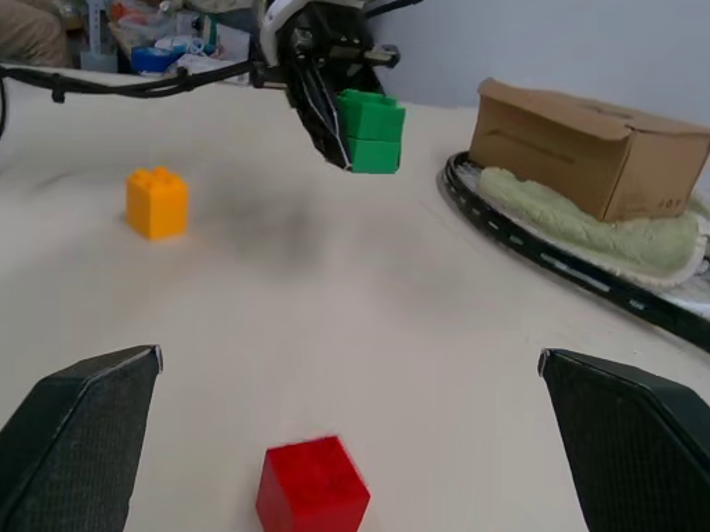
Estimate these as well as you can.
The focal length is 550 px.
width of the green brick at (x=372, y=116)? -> 36 millimetres.
